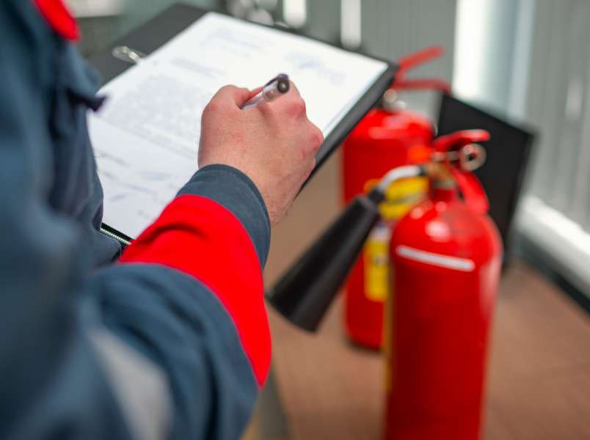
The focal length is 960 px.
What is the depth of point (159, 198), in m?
0.93
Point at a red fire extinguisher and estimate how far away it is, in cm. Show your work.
Pixel: (358, 178)
Opposite edges: (356, 341), (411, 55)
Span in the image = √((411 − 356)² + (341 − 55)²) = 291 px
Actual span ≈ 44.1 cm
Depth = focal length × actual span / span in the image = 960 × 44.1 / 291 = 145.5 cm
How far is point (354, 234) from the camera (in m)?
1.20
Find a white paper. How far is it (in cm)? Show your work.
Pixel: (179, 100)
Opposite edges: (97, 162), (379, 61)
Span in the image = √((379 − 97)² + (162 − 61)²) = 300 px
Actual span ≈ 30.3 cm
Depth = focal length × actual span / span in the image = 960 × 30.3 / 300 = 97.0 cm
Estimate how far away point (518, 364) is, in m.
1.38
